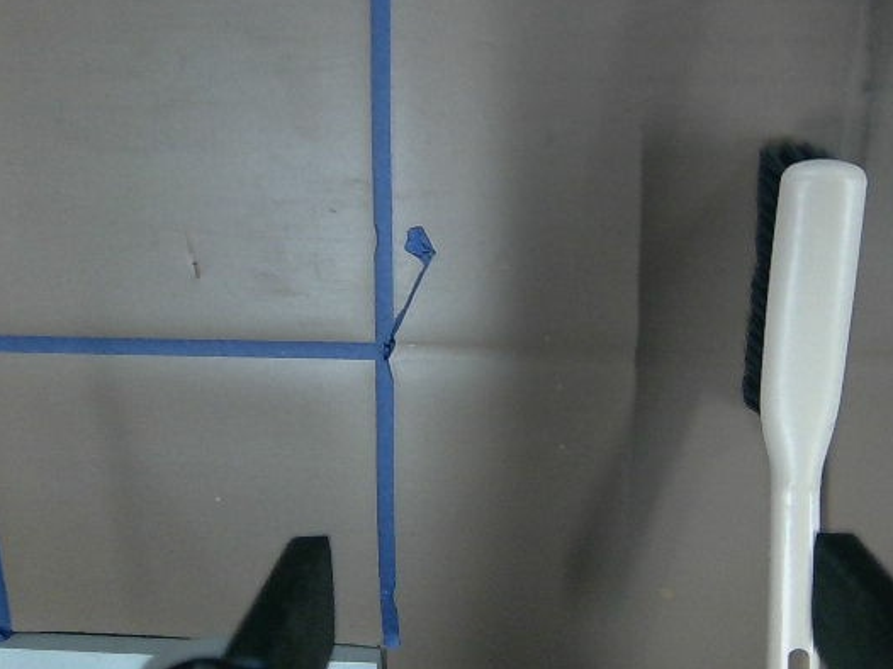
The side-to-side move that centers the gripper on the brush handle at [820, 204] is 4.9 in right.
Measured along the approach axis, the fingertips are short of the brush handle at [820, 204] by 8.1 in.
